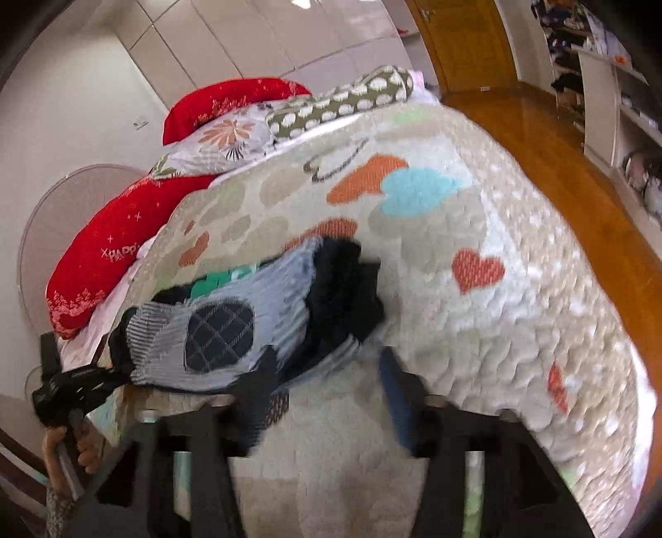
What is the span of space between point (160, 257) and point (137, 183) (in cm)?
44.7

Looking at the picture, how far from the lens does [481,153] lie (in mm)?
251

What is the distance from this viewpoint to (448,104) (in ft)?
5.394

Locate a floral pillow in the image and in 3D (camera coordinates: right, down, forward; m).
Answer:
[222,137], at (-0.320, -0.454, 0.638)

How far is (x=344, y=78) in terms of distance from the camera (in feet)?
4.825

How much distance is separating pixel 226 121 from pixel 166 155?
231 mm

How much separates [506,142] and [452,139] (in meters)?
1.342

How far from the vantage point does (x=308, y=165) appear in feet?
1.367

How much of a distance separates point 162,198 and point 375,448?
86.9 cm

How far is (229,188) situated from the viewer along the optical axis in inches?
21.27

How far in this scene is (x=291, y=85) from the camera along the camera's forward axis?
0.772 meters

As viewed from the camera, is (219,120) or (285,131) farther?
(219,120)

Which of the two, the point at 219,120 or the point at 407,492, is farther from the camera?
the point at 219,120

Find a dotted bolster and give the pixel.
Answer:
[342,100]

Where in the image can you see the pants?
[282, 299]

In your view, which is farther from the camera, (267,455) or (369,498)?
(267,455)

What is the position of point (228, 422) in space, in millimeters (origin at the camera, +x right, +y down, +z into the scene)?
(-32, 44, 69)

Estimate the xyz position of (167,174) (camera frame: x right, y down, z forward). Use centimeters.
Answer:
(-52.4, -36.2, 65.9)

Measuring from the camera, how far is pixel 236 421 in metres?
0.070

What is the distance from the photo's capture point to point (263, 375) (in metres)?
0.095
